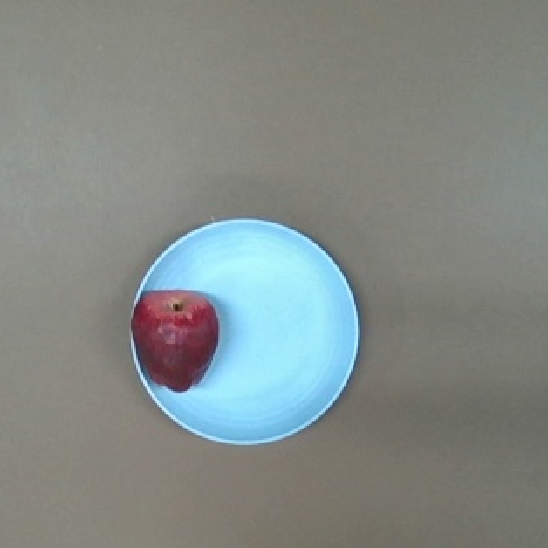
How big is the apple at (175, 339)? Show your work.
Actual span ~ 8.4 cm
Edge pixels: (175, 290), (175, 390)
Span in pixels = 390 - 290 = 100 px
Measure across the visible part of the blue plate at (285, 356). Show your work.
Actual span ~ 19.9 cm
Edge pixels: (242, 444), (250, 221)
Span in pixels = sqrt((250 - 242)**2 + (444 - 221)**2) = 223 px
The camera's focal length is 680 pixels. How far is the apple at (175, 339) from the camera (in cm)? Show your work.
Depth = focal length * actual span / span in pixels = 680 * 8.4 / 100 = 57.1 cm
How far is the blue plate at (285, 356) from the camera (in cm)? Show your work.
Depth = focal length * actual span / span in pixels = 680 * 19.9 / 223 = 60.7 cm
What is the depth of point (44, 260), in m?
0.616
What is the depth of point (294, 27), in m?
0.574
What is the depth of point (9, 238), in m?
0.614
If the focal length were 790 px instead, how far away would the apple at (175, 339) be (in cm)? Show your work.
Depth = focal length * actual span / span in pixels = 790 * 8.4 / 100 = 66.4 cm
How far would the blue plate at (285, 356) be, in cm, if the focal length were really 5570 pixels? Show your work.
Depth = focal length * actual span / span in pixels = 5570 * 19.9 / 223 = 497.1 cm
